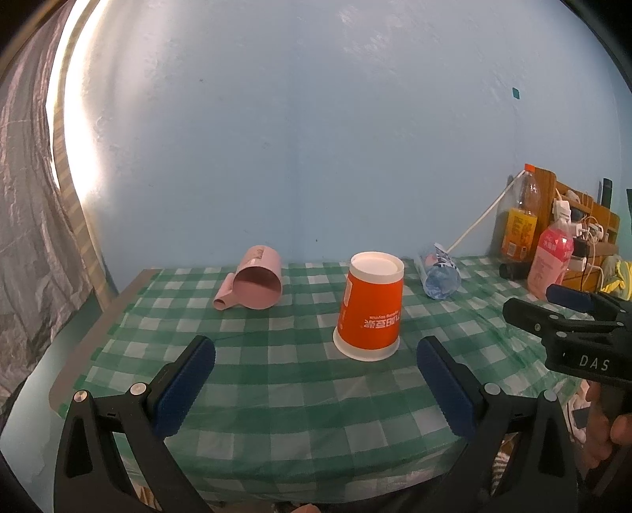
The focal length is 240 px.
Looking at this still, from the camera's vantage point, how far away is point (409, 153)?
0.424 m

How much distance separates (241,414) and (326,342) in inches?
5.54

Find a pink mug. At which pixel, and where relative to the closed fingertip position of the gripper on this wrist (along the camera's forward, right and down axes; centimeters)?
(257, 278), offset (23.6, -8.7, -1.4)

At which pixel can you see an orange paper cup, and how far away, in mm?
(371, 308), 247 mm

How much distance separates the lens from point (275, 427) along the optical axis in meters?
0.190

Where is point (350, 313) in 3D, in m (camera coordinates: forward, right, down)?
(0.263, 0.041, 0.053)

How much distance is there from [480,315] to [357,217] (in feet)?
0.981

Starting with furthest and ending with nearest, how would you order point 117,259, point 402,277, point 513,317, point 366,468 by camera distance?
1. point 117,259
2. point 402,277
3. point 366,468
4. point 513,317

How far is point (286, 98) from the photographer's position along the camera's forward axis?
0.363m

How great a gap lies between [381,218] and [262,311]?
0.984 ft

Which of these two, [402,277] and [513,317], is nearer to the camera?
[513,317]

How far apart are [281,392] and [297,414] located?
3.2 cm

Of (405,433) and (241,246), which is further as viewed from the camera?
(241,246)

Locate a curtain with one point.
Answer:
[32,237]

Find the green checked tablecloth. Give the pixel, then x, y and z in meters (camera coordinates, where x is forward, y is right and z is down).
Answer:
(277,375), at (0.250, -0.041, 0.123)

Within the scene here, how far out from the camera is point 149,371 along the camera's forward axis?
0.748 ft

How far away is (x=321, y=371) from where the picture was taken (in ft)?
0.843

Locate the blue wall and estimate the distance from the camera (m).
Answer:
(316, 138), 0.402 m

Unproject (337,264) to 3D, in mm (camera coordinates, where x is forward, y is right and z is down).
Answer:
(502, 49, -2)

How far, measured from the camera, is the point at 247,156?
15.95 inches

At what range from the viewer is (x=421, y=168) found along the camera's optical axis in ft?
1.442

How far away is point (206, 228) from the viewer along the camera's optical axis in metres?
0.457
